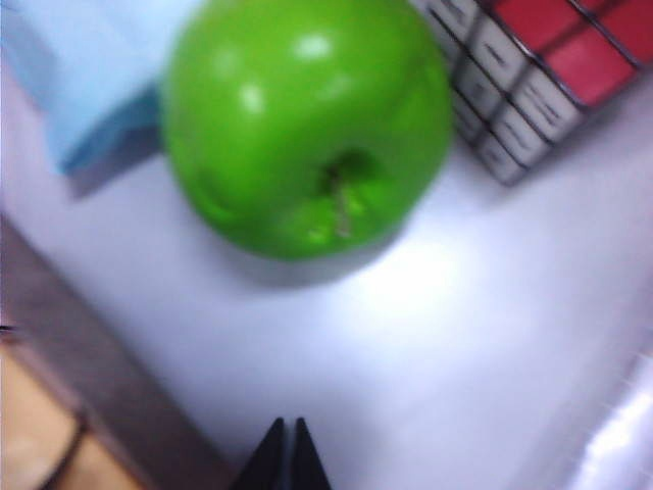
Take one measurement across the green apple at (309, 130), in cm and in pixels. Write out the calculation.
Actual size ≈ 7.3 cm
Endpoints: (162, 130), (451, 130)
Apparent size = 451 - 162 = 289 px
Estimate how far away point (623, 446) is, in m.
0.15
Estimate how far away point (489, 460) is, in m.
0.15
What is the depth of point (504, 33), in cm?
12.4
